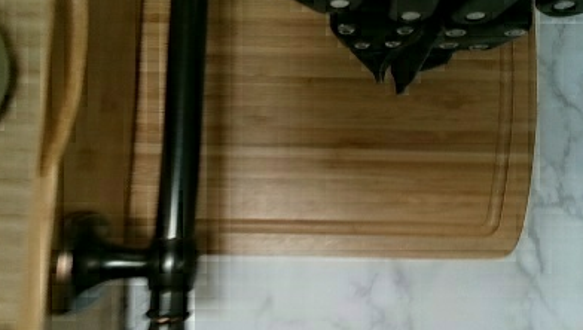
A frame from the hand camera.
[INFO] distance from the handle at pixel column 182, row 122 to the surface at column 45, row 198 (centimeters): 7.8
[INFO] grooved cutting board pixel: column 338, row 159
